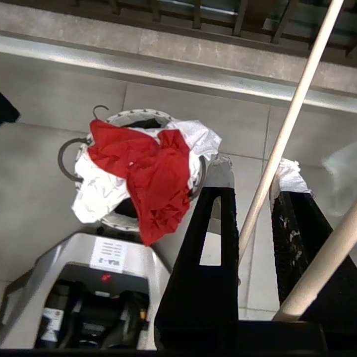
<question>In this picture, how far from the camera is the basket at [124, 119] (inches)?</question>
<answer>The camera is 38.9 in from the basket at [124, 119].</answer>
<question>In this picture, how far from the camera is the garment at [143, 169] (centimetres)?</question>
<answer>About 90.1 cm.</answer>
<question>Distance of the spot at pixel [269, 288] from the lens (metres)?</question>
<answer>It's roughly 1.224 m from the lens.</answer>
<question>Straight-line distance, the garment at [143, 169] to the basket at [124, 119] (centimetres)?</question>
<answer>About 18.5 cm apart.</answer>
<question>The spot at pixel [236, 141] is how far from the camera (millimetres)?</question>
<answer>Roughly 1294 mm.</answer>
